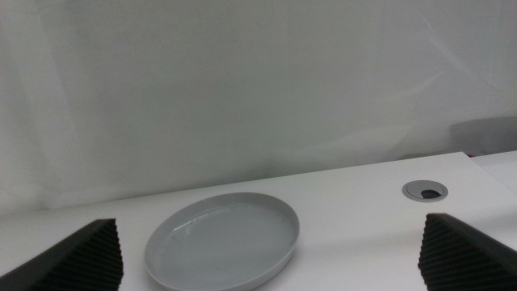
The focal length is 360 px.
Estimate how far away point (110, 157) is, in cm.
58.7
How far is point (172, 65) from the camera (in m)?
0.543
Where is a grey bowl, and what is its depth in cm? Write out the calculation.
Location: (220, 247)
Opposite edges: (148, 242), (296, 242)
Apparent size = 296 - 148 = 148 px
True size ≈ 18.1 cm
Depth = focal length × true size / apparent size = 360 × 18.1 / 148 = 44.0 cm
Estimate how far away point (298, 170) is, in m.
0.633
